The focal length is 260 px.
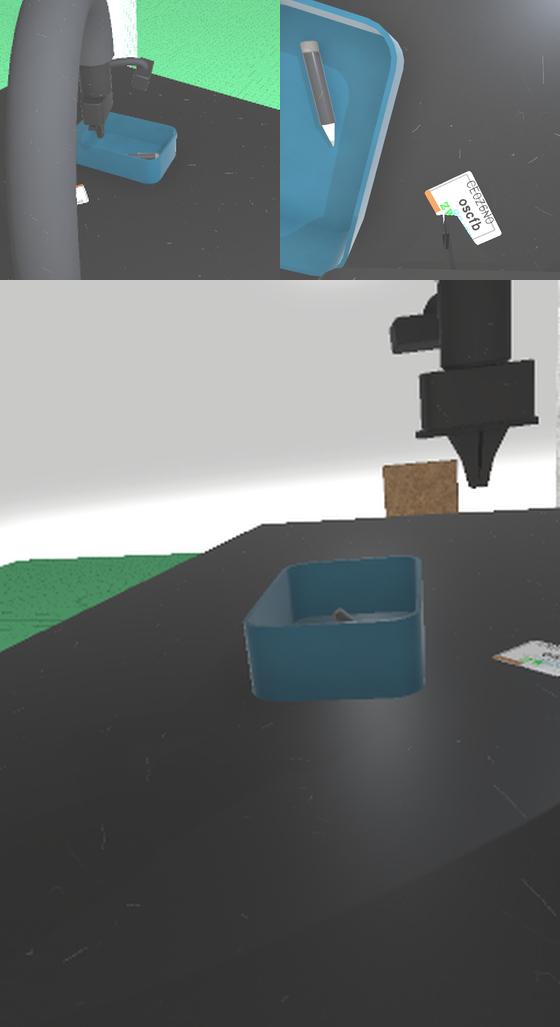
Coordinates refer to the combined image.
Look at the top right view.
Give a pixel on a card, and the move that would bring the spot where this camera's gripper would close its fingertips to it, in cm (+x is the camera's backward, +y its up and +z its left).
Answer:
(465, 205), offset (-14.4, -2.9, -3.7)

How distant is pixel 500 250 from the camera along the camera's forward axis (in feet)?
0.95

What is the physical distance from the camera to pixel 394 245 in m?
0.29

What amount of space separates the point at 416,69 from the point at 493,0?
0.09m

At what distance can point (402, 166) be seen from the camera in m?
0.26

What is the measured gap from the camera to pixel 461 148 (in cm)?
25.7

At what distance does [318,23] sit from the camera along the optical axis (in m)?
0.23

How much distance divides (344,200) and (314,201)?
0.03 m

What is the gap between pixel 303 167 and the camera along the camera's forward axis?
0.26 meters

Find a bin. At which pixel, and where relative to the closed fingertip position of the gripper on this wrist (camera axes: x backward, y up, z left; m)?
(291,140), offset (-0.126, 0.042, 0.138)

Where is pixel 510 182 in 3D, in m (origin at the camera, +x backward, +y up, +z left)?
(-0.266, -0.045, -0.096)

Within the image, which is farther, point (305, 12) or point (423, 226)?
point (423, 226)

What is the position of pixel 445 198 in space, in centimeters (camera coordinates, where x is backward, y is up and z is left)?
(-27.2, -6.3, -2.7)

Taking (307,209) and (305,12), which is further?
(307,209)

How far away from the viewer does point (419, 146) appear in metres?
0.26

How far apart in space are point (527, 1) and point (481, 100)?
0.307 feet

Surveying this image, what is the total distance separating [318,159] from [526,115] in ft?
0.69

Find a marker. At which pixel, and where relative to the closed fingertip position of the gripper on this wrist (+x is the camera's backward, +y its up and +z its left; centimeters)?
(319,87), offset (-9.8, 8.8, 10.0)

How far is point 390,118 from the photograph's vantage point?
251mm
